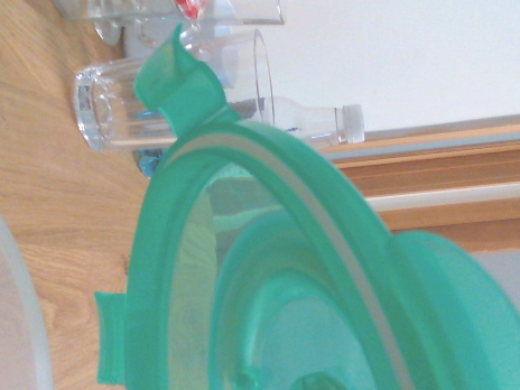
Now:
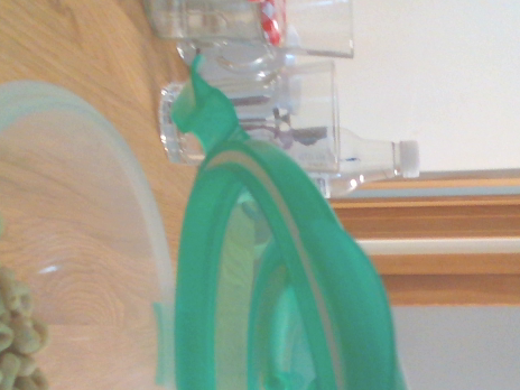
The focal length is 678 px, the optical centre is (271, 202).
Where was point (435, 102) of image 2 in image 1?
[390, 61]
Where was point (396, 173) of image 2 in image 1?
[340, 139]
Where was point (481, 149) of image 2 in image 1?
[443, 105]
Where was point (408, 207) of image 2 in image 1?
[385, 163]
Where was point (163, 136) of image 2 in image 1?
[80, 123]
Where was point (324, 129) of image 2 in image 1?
[252, 106]
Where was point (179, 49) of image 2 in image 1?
[98, 30]
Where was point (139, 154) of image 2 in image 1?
[51, 147]
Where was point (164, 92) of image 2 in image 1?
[80, 76]
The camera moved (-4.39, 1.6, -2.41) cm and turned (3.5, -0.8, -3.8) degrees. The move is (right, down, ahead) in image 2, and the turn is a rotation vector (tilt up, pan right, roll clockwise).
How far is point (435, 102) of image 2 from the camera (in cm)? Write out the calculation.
Match in image 1: (390, 61)
Lens distortion: small
Corrected for the turn = (390, 61) rotated by (-3.5, 0.8, 3.8) degrees = (406, 112)
Shift in x = 406 − 435 = -29 px
Pixels from centre = 406 − 271 = 135 px
Depth = (focal length × move right − pixels from centre × move ahead) / shift = (678 × (-4.39) − 135 × (-2.41)) / (-29) = (-2976.42 − (-325.35)) / (-29) = -2651.07 / (-29) = 91.4 cm
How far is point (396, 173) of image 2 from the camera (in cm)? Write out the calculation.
Match in image 1: (340, 139)
Lens distortion: small
Corrected for the turn = (340, 139) rotated by (-3.5, 0.8, 3.8) degrees = (352, 186)
Shift in x = 352 − 396 = -44 px
Pixels from centre = 352 − 271 = 81 px
Depth = (focal length × move right − pixels from centre × move ahead) / shift = (678 × (-4.39) − 81 × (-2.41)) / (-44) = (-2976.42 − (-195.21)) / (-44) = -2781.21 / (-44) = 63.2 cm
